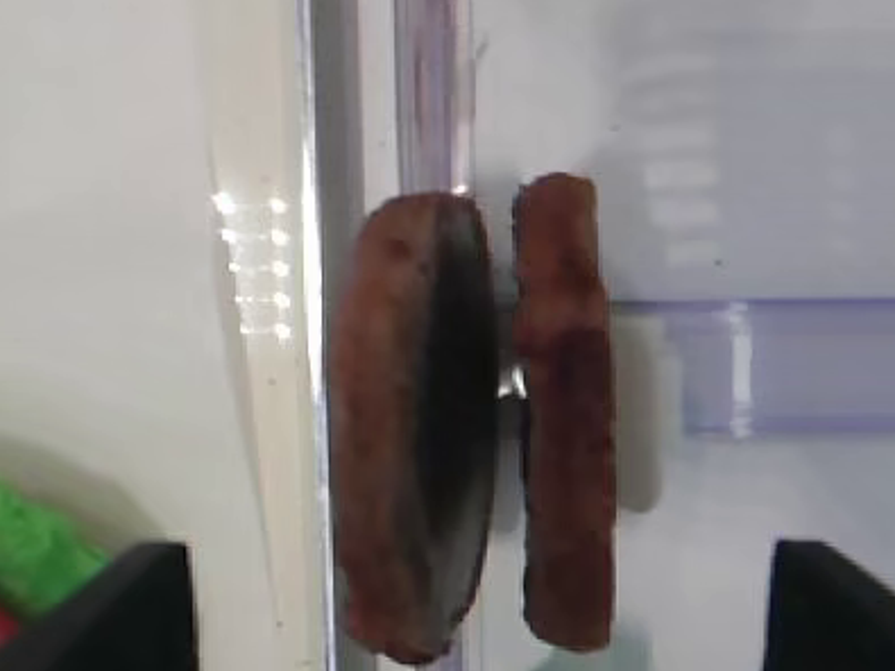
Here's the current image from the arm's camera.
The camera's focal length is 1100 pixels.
Q: How far ahead, along the approach direction, is the patties at [429, 425] from the gripper fingers? Roughly is fine. Tell me briefly.
A: It's 3 inches.
